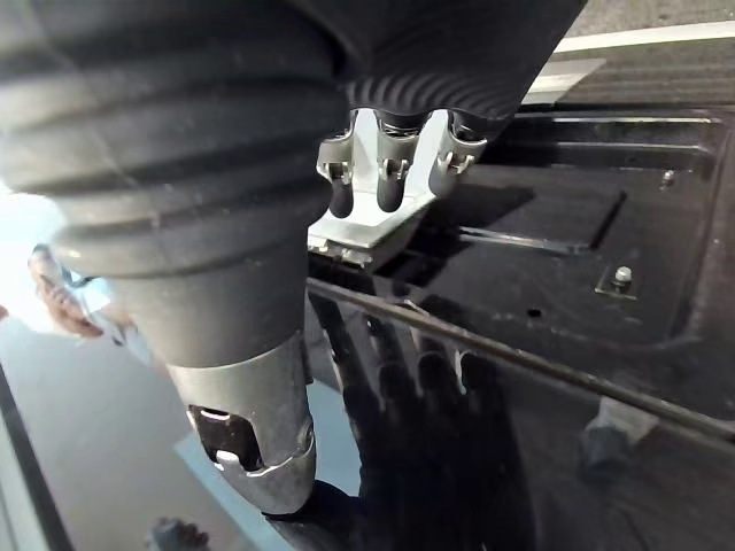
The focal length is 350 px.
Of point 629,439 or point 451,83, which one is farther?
point 629,439

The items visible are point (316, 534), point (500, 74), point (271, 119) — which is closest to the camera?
point (271, 119)

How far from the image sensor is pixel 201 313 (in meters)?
0.083

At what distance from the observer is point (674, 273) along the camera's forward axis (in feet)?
0.638

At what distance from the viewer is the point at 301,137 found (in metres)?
0.055

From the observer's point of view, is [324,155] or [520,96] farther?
[324,155]

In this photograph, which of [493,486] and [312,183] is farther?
[493,486]

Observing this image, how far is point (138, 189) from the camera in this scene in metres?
0.064

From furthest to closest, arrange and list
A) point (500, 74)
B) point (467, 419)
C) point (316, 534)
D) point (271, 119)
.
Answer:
point (467, 419)
point (316, 534)
point (500, 74)
point (271, 119)

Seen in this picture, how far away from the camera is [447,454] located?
0.144m

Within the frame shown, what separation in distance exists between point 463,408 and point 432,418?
0.015 meters

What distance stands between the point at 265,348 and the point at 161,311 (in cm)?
2.8

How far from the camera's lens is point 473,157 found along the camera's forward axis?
0.507 ft

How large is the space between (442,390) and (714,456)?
98 mm

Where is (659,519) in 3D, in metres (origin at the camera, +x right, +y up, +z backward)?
(0.107, -0.082, -0.121)

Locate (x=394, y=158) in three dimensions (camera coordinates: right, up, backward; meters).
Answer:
(0.016, 0.059, -0.157)

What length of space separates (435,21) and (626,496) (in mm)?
167

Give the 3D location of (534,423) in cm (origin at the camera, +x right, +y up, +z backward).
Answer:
(7.5, -5.7, -14.9)

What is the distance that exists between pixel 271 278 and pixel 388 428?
0.095 meters

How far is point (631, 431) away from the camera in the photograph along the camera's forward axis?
141 millimetres

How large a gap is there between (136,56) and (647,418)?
197mm

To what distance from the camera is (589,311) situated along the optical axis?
0.170m

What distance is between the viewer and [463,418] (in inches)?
5.93
